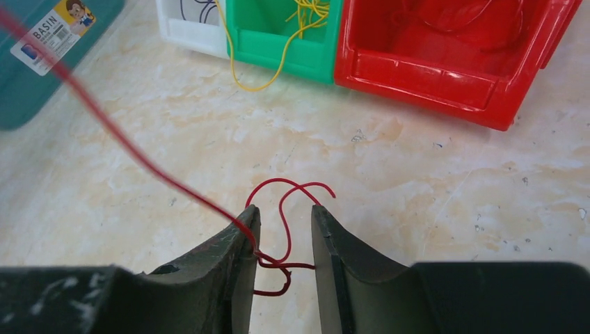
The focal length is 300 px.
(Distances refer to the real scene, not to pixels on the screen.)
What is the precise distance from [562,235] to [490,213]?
1.34 inches

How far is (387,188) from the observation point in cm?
20.8

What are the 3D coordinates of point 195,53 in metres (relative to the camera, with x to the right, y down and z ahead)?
(-0.124, -0.143, 0.371)

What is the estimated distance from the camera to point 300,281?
19.9cm

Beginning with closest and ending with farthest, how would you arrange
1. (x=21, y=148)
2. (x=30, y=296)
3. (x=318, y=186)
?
(x=30, y=296)
(x=318, y=186)
(x=21, y=148)

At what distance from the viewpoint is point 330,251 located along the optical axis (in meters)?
0.087

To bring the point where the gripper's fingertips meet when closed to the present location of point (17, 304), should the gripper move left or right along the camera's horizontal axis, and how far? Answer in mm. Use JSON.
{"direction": "left", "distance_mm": 24}

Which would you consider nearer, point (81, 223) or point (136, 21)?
point (81, 223)

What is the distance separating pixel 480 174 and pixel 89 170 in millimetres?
381

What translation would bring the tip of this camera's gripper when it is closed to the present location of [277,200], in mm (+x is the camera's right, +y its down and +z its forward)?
(-9, 4, 85)

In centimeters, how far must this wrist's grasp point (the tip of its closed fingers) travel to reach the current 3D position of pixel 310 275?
7.2

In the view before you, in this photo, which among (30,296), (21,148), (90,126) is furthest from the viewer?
(21,148)

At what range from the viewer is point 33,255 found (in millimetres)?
305

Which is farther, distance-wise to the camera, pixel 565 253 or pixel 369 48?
pixel 369 48

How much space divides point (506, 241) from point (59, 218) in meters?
0.400

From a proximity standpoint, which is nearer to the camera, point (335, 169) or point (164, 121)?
point (335, 169)

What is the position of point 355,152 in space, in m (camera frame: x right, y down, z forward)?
(0.046, -0.012, 0.229)

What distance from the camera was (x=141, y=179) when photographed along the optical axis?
11.82 inches

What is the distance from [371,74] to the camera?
0.209 meters

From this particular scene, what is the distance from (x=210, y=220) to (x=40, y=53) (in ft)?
1.298

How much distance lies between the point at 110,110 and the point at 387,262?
0.409 meters

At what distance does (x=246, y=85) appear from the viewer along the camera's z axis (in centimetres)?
31.0

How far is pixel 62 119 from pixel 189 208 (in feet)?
0.973

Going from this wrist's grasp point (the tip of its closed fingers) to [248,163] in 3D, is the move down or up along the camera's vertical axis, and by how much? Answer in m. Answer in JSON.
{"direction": "up", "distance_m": 0.025}

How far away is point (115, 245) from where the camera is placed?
272 millimetres

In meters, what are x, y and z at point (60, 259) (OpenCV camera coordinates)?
(-0.229, 0.088, 0.289)

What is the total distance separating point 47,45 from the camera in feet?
1.393
